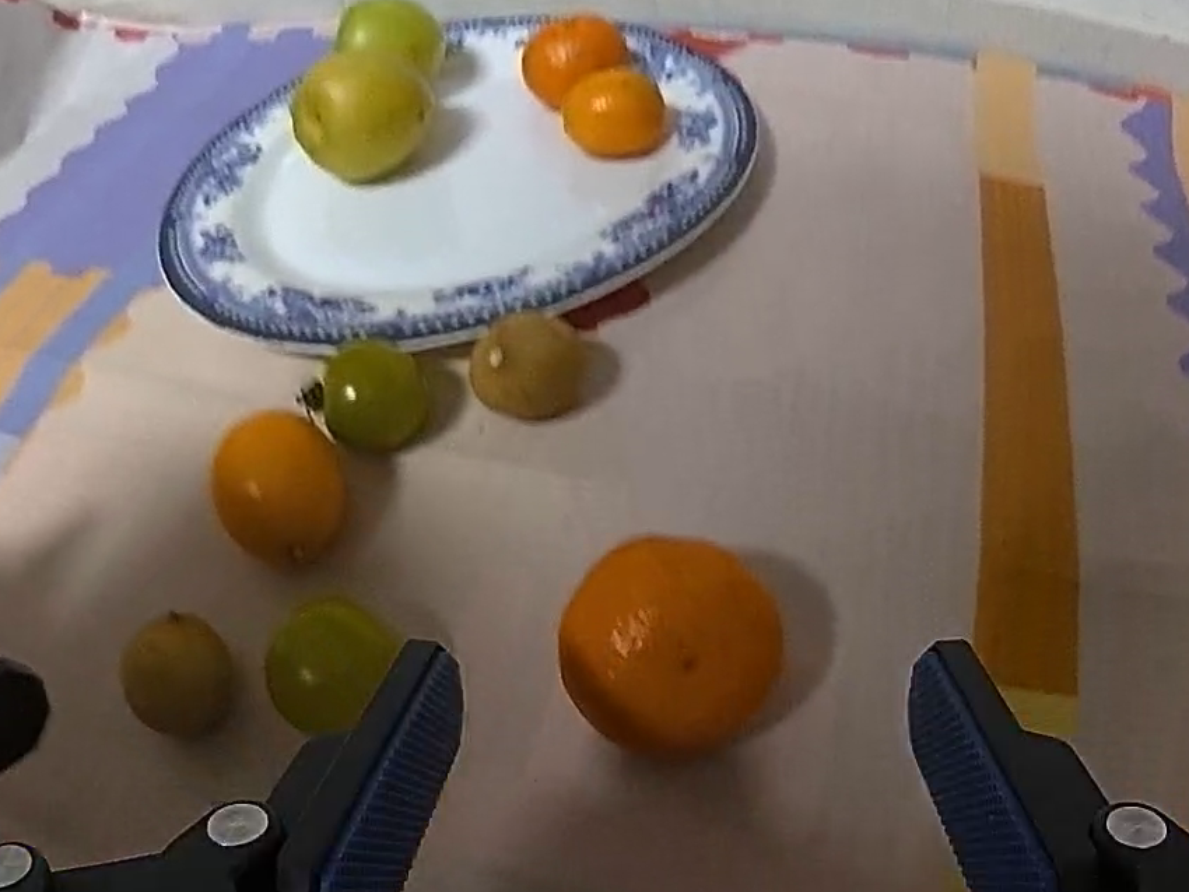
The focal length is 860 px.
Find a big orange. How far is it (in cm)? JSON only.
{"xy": [669, 642], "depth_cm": 14.1}
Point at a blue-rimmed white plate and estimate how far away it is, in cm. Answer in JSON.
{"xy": [225, 285], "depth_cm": 24.3}
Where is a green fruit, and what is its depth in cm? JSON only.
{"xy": [328, 660], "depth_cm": 14.9}
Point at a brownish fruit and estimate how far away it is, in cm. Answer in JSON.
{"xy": [176, 669], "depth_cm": 14.9}
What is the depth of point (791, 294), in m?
0.247
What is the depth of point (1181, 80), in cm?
30.5
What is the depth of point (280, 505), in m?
0.174
